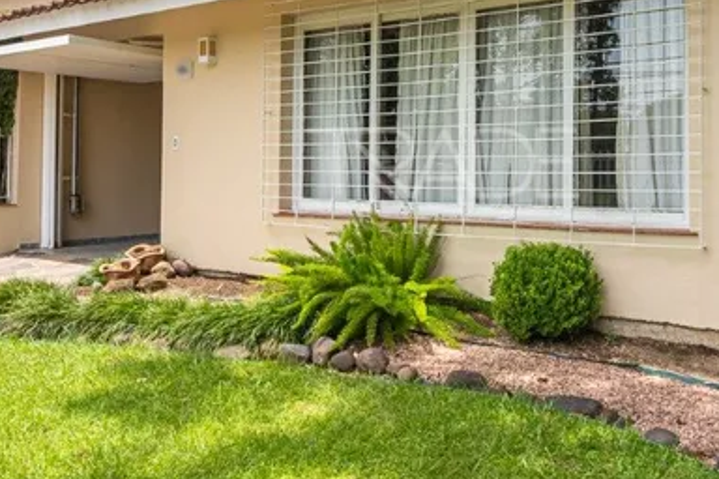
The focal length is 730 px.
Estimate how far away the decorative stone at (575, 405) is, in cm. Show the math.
Opposite edges: (546, 399), (604, 410)
True size ≈ 41.5 cm
Apparent size = √((604 − 546)² + (410 − 399)²) = 59 px
Distance from the camera = focal length × true size ÷ apparent size = 730 × 41.5 ÷ 59 = 513.5 cm
